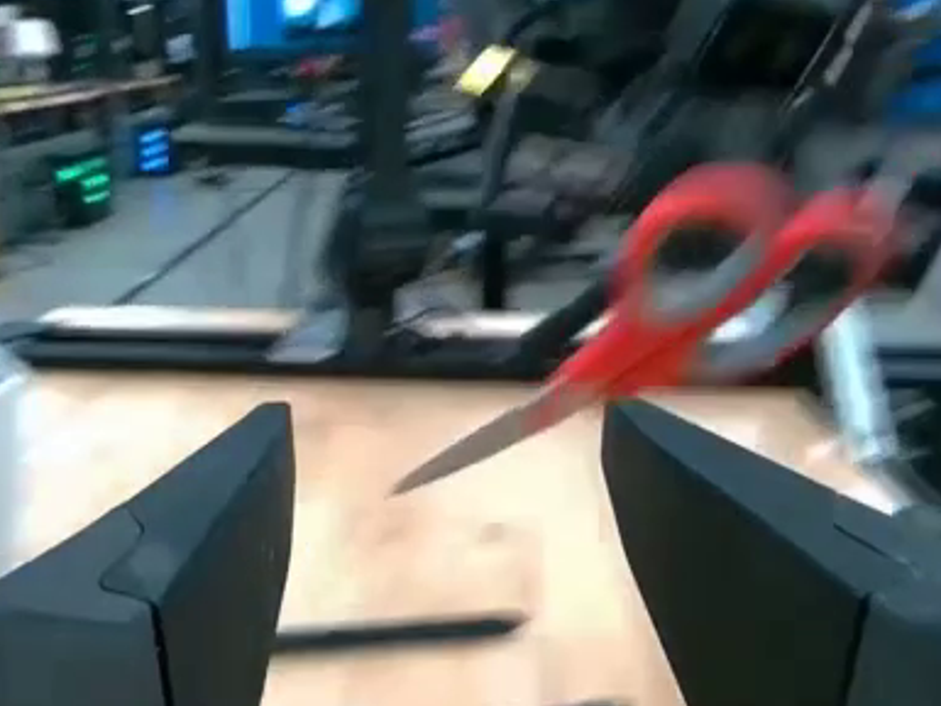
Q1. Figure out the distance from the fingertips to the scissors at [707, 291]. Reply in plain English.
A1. Distance is 15.0 cm.

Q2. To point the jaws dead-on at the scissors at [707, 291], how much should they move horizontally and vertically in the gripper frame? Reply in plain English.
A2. Move 8.8 cm to the right and 2.5 cm down.

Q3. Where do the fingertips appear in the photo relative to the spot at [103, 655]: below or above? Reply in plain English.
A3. In the photo, the fingertips are above the spot at [103, 655].

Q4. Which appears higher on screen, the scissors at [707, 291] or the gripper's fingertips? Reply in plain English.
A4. The scissors at [707, 291] is higher in the 2D image.

